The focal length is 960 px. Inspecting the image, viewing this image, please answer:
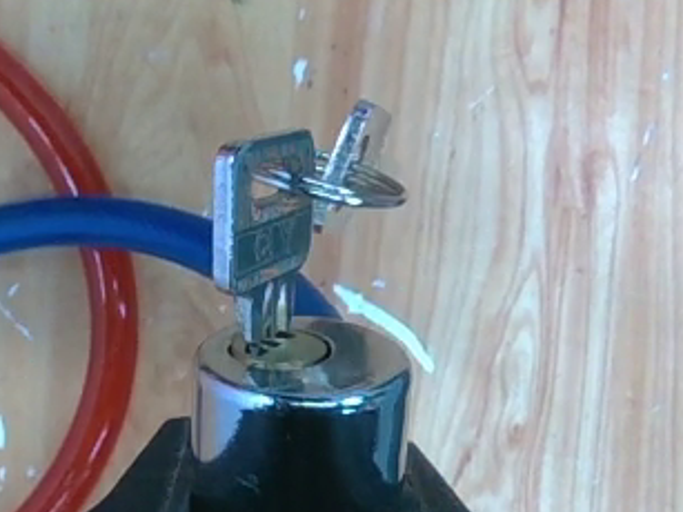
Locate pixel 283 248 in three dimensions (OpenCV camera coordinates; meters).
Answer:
(-0.006, -0.001, 0.106)

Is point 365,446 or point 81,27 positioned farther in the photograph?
point 81,27

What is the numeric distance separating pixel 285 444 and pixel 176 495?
0.064 ft

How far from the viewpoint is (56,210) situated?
0.239 m

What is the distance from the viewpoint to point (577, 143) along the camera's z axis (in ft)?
0.854

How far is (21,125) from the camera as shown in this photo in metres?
0.253

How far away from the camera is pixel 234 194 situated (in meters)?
0.100

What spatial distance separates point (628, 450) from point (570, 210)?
65 millimetres

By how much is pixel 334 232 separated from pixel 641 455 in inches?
3.93

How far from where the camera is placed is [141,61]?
0.261 meters

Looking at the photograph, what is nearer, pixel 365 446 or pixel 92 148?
pixel 365 446

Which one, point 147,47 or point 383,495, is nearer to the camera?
point 383,495

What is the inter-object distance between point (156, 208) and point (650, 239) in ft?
0.423

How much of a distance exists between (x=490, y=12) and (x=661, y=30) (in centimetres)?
4.6

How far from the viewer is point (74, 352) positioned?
0.830 feet

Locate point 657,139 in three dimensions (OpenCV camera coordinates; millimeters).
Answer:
(84, -31, 261)

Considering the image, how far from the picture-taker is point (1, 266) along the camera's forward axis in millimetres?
255

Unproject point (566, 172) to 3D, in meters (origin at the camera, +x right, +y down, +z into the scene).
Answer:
(0.059, -0.022, 0.259)

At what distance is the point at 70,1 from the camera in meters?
0.263

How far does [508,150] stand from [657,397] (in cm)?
7.6

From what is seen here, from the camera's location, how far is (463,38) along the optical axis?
263mm
